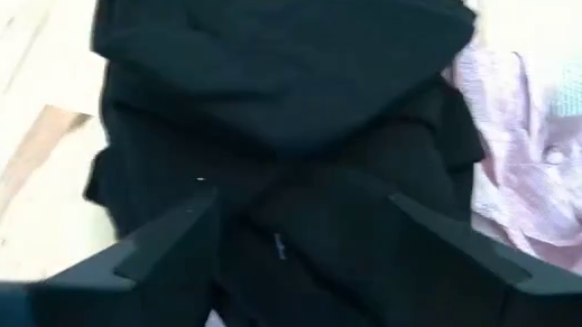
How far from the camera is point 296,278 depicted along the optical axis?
12.2 cm

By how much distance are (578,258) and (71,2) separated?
0.312m

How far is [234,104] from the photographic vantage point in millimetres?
119

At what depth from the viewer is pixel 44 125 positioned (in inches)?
7.66

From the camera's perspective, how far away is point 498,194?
0.186 metres

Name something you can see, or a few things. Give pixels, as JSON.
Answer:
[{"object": "black garment", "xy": [277, 54]}]

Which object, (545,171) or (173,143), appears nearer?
(173,143)

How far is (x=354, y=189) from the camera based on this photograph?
126 millimetres

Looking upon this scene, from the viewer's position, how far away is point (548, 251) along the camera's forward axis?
181 millimetres

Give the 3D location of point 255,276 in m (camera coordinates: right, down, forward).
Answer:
(-0.012, 0.038, 0.122)

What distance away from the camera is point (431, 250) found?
82 millimetres

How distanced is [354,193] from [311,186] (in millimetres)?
15

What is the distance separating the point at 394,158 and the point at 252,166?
5.1cm

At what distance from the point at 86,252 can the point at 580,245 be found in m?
0.247

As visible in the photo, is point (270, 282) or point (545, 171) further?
point (545, 171)

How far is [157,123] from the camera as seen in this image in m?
0.132

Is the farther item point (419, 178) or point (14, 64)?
point (14, 64)

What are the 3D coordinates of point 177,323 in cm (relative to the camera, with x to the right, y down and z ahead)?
(-2.3, 3.3, 7.4)
